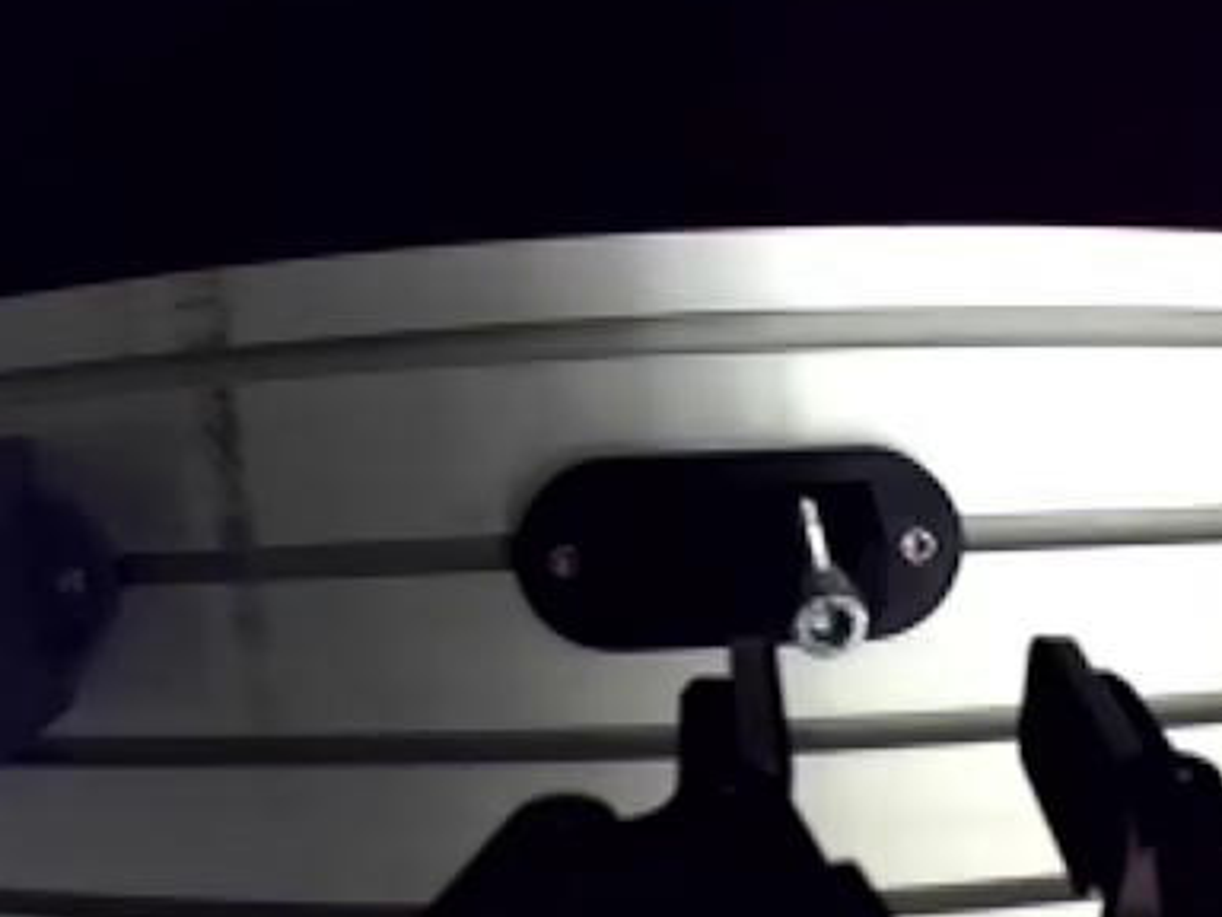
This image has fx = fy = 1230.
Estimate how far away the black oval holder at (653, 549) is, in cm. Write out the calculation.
Physical span ≈ 10.6 cm
Edge pixels: (507, 549), (965, 549)
Span in the image = 965 - 507 = 458 px
Depth = focal length * physical span / span in the image = 1230 * 10.6 / 458 = 28.5 cm
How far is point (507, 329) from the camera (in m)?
0.284
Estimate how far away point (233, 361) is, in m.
0.284
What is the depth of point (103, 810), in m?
0.309
